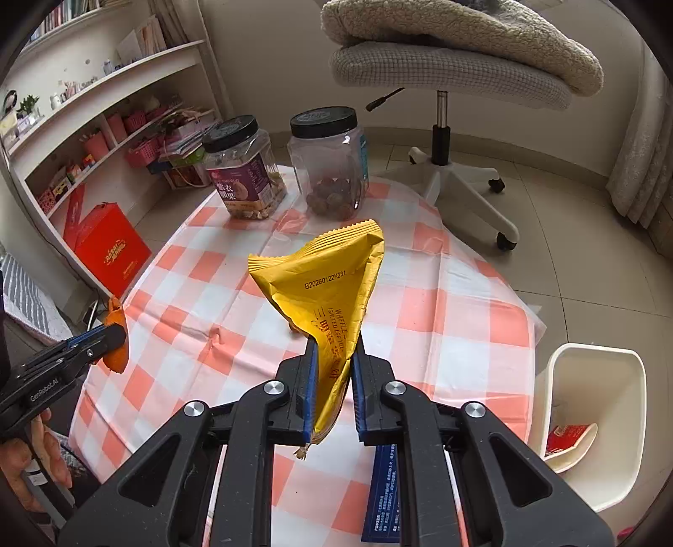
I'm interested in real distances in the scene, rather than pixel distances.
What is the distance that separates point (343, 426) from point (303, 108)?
1264mm

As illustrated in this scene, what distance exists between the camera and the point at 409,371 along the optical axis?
24.0 cm

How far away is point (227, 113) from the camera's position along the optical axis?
3.426 feet

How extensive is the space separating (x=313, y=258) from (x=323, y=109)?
325mm

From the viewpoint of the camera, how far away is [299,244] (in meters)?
0.374

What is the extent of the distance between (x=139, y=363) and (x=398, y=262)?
0.400m

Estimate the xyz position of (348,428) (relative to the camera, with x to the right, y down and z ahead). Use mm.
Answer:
(11, 145, 215)

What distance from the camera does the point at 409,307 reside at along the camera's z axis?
0.285 meters

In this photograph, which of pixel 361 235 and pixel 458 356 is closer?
pixel 361 235

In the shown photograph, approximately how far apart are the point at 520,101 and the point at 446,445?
0.486 m

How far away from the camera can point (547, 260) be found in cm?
58.3

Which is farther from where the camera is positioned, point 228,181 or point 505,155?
point 505,155

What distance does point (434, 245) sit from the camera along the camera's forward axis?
1.078 feet

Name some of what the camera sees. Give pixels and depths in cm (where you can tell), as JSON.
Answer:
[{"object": "yellow snack wrapper", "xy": [328, 282], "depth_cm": 11.1}, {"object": "white bin", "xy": [589, 412]}, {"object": "blue box", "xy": [385, 492], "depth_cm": 14.0}, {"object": "office chair", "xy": [446, 76], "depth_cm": 26.8}]

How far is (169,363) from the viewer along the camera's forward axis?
28.1 cm

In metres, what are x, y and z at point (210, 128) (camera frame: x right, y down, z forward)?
(-0.620, -0.723, 1.021)

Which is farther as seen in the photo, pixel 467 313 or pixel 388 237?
pixel 388 237

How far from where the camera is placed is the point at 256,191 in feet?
1.252
